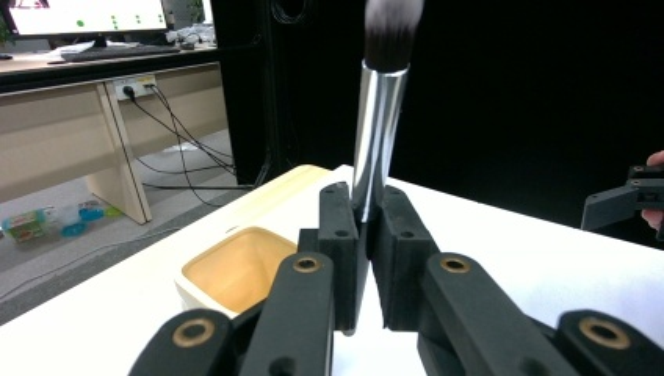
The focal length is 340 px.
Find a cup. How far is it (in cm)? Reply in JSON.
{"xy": [234, 271], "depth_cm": 28.2}
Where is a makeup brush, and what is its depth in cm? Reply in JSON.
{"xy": [378, 133], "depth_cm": 7.7}
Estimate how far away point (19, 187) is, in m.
1.239
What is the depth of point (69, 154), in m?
1.320
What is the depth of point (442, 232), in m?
0.455
